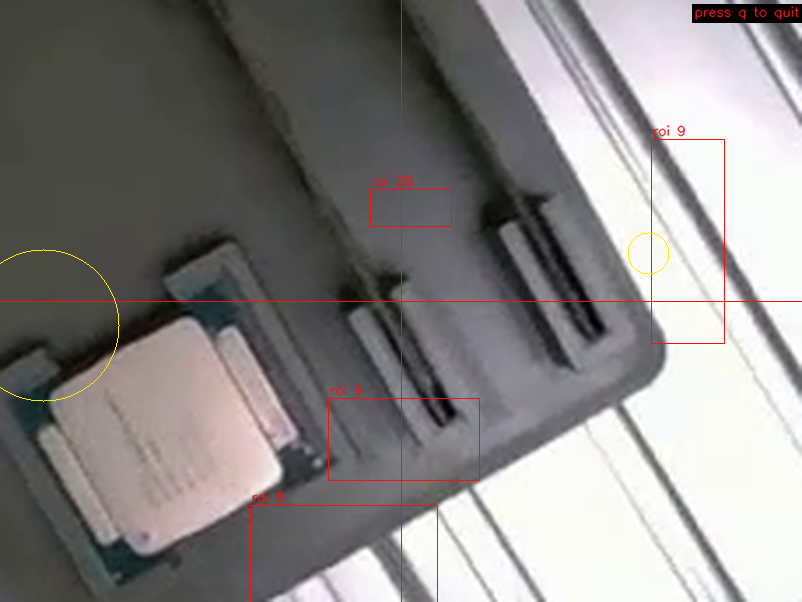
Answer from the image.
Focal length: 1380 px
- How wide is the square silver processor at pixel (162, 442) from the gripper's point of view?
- 4.8 cm.
